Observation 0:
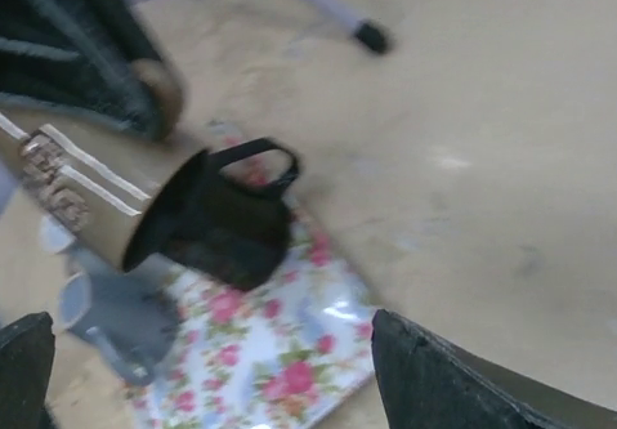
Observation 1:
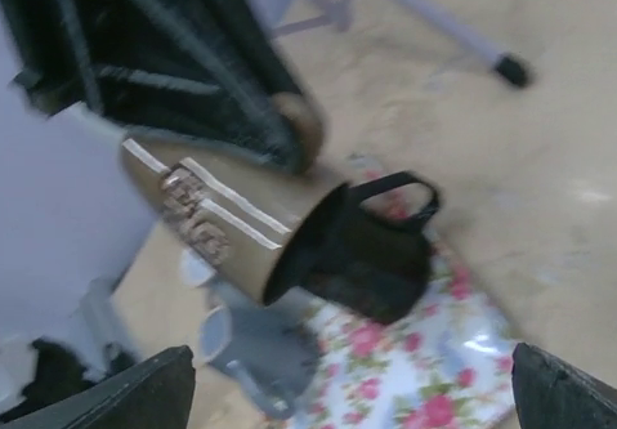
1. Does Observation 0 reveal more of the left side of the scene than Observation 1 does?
No
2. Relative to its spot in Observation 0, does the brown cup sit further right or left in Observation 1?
Right
